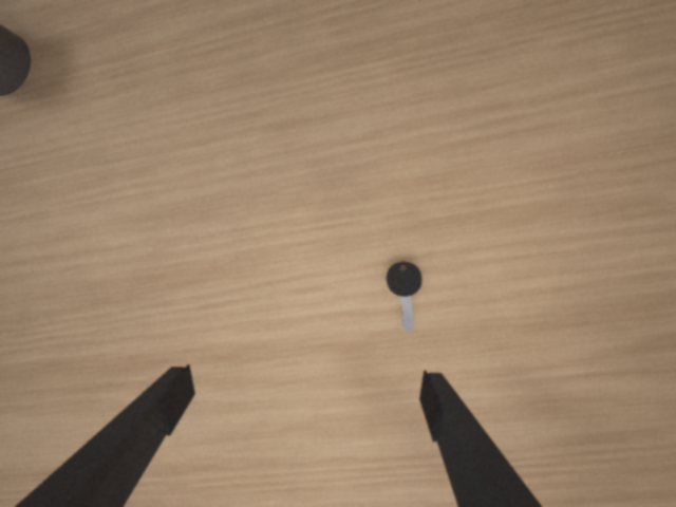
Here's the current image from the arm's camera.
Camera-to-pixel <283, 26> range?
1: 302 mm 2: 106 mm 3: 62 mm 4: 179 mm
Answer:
4
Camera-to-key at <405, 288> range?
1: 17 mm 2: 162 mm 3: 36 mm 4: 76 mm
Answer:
2
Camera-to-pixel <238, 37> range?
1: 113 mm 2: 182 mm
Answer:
2
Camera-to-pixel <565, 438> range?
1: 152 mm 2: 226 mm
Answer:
1
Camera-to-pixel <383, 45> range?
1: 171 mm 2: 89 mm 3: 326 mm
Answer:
1
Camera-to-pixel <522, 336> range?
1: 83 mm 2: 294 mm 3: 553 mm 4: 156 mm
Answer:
4
